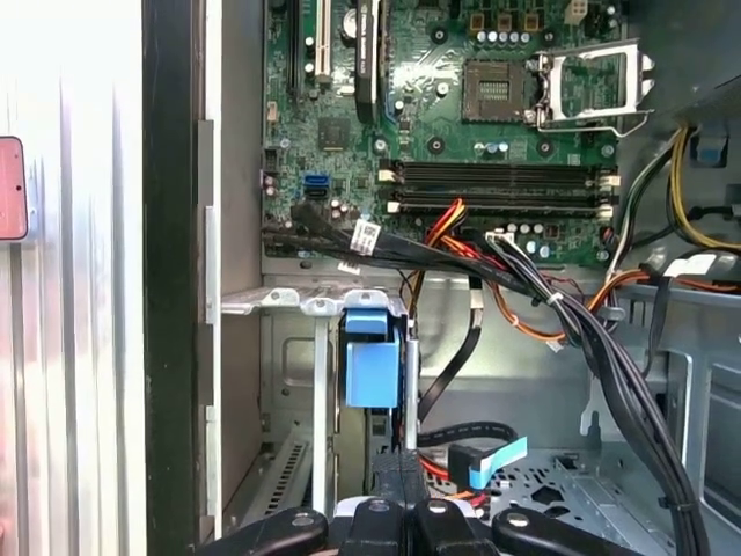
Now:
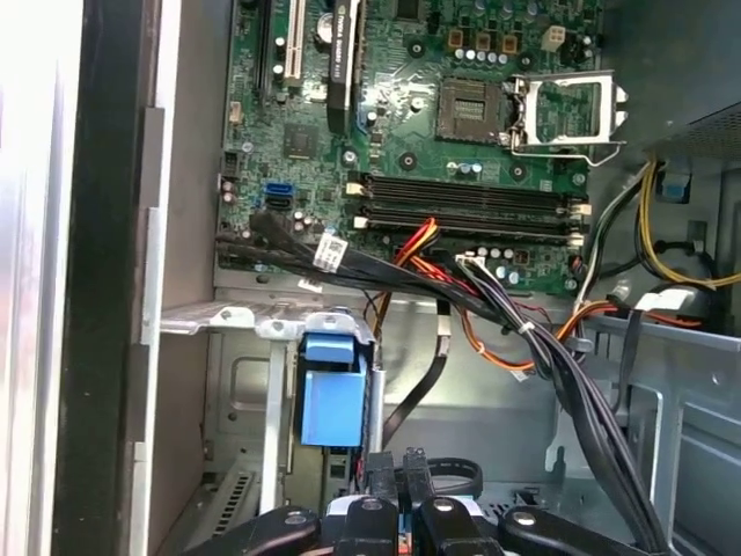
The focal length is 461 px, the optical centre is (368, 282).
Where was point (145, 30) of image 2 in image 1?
[193, 55]
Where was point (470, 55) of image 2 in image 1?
[492, 36]
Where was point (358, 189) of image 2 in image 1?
[389, 175]
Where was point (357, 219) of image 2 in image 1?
[390, 204]
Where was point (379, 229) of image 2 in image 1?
[411, 212]
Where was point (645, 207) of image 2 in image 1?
[676, 175]
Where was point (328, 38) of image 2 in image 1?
[353, 35]
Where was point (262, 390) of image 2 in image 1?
[310, 367]
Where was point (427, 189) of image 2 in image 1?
[456, 171]
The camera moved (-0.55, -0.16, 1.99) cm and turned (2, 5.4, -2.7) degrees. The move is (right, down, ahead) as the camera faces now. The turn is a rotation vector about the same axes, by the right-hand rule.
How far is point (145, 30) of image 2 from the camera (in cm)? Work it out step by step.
In image 1: (193, 55)
Lens distortion: small
Corrected for the turn = (193, 55) rotated by (-2, -5.4, 2.7) degrees = (156, 57)
Shift in y = 57 − 30 = 27 px
Pixels from centre = 57 − 282 = -225 px
Depth = (focal length × move down − pixels from centre × move ahead) ÷ shift = (461 × (-0.16) − (-225) × 1.99) ÷ 27 = (-73.76 − (-447.75)) ÷ 27 = 373.99 ÷ 27 = 13.9 cm
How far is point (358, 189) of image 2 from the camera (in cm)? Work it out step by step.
In image 1: (389, 175)
Lens distortion: small
Corrected for the turn = (389, 175) rotated by (-2, -5.4, 2.7) degrees = (350, 192)
Shift in x = 350 − 358 = -8 px, too small to triangulate
Estimated depth ≈ 28.4 cm
